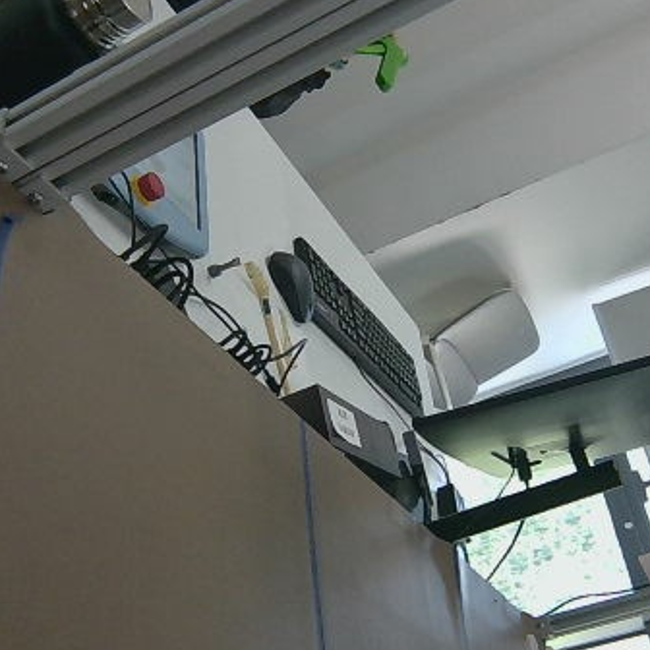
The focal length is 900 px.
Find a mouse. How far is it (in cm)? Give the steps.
Position in the image: (287, 269)
Edges: (278, 253), (312, 313)
Size in the image = √((312 - 278)² + (313 - 253)²) = 69 px
True size ≈ 9.2 cm
Depth = focal length × true size / size in the image = 900 × 9.2 / 69 = 120.0 cm
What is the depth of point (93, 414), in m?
0.589
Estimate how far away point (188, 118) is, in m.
0.563
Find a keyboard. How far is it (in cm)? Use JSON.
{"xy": [343, 318], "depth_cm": 129.9}
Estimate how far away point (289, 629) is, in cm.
69.3
